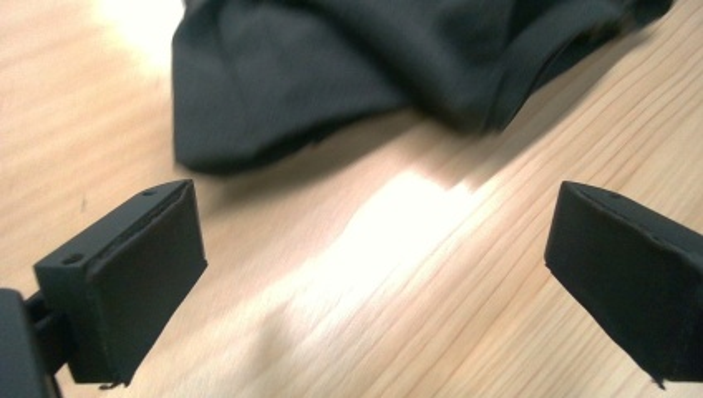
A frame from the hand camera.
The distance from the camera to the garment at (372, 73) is 18 cm.
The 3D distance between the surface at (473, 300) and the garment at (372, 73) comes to 12 cm.
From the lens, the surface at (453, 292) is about 14 cm away.
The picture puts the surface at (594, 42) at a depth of 21 cm.
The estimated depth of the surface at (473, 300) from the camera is 14 cm.
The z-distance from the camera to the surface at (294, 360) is 13 cm.
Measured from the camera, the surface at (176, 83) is 17 cm away.
